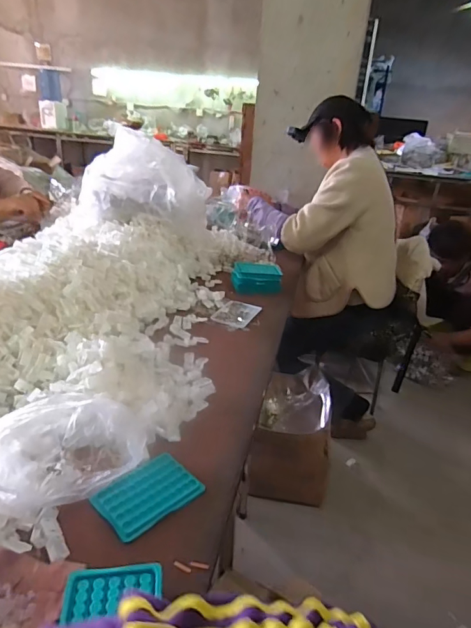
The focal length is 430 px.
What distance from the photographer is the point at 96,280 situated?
3.412 ft

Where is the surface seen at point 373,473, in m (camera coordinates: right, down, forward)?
(0.521, 0.606, 1.642)

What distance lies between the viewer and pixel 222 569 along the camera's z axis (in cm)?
112.2

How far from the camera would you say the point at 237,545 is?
4.321ft

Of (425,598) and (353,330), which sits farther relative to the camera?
(353,330)

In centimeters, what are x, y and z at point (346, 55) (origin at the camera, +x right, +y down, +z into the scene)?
(49.0, -114.4, 191.7)

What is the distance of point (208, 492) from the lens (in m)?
0.60

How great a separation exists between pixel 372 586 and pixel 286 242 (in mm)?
1139

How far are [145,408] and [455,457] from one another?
1768 mm

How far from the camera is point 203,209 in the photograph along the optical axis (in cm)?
141.6

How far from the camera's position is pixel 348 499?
1.53 metres

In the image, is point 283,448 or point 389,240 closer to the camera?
point 283,448

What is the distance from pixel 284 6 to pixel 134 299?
1.57 metres

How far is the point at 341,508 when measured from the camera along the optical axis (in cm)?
150.5

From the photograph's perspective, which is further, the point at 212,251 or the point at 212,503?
the point at 212,251

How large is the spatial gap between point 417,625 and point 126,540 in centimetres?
117.9

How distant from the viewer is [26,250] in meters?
1.10

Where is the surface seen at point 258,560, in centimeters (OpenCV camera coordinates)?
(6.4, 67.3, 118.3)

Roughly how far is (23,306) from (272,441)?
0.80 meters

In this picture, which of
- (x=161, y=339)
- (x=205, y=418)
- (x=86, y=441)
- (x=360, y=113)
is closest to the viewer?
(x=86, y=441)

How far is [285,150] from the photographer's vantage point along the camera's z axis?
210.9cm

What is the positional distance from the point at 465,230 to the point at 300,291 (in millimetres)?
945

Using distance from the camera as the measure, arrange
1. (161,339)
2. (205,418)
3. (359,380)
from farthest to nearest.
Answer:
(359,380)
(161,339)
(205,418)
